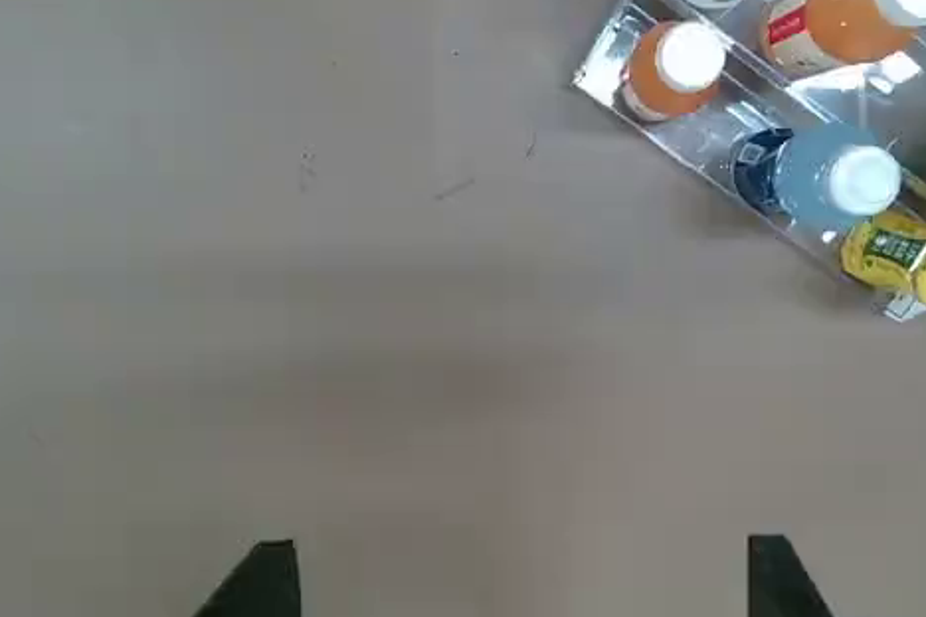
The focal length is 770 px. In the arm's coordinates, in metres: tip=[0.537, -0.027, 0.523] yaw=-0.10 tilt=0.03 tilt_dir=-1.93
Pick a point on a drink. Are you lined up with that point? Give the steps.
Drink: pixel (861, 8)
Spot straight below the gripper: (569, 252)
Offset right in the image ≈ 0.154 m
Offset up in the image ≈ 0.152 m
Image right, in the arm's axes = (cos(yaw), sin(yaw)) = (cos(-0.10), sin(-0.10)) = (0.995, -0.100)
Image up, in the arm's axes = (-sin(yaw), cos(yaw)) = (0.100, 0.995)
Move = offset right × image right + offset up × image up = 0.154 × (0.995, -0.100) + 0.152 × (0.100, 0.995) = (0.168, 0.136) m
New position = tip + move = (0.537, -0.027) + (0.168, 0.136) = (0.705, 0.109) m
Length of the move = √(0.168² + 0.136²) = 0.216 m
Lined up (within 0.02 m)? 0.216 ≥ 0.02, so no
